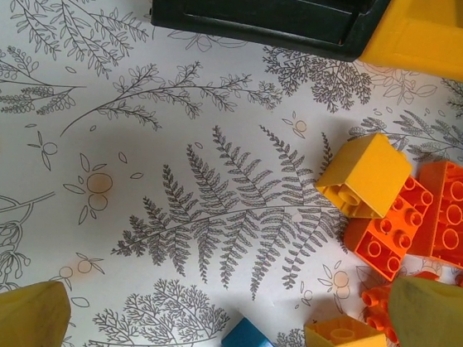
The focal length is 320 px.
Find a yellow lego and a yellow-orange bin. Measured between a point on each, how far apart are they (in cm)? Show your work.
Yellow lego: at (367, 173), depth ≈ 17.9 cm
Yellow-orange bin: at (430, 31), depth ≈ 18.4 cm
Offset across the image ≈ 9.1 cm
Depth offset = 18.4 - 17.9 = 0.5 cm
Distance = √(offset across the image² + depth offset²) = √(9.1² + 0.5²) = 9.1 cm
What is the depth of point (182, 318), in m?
0.174
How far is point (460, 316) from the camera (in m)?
0.067
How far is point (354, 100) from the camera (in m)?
0.220
